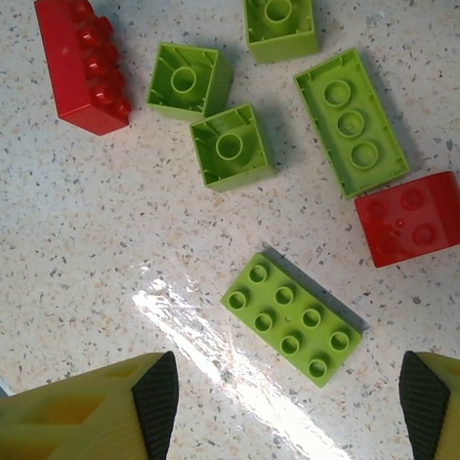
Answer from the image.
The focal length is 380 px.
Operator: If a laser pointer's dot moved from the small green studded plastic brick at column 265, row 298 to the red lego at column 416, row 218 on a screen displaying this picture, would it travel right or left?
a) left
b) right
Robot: b) right
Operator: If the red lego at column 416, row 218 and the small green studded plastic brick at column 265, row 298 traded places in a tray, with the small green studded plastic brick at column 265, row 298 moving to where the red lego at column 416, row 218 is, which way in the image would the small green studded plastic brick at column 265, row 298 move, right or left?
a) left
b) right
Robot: b) right
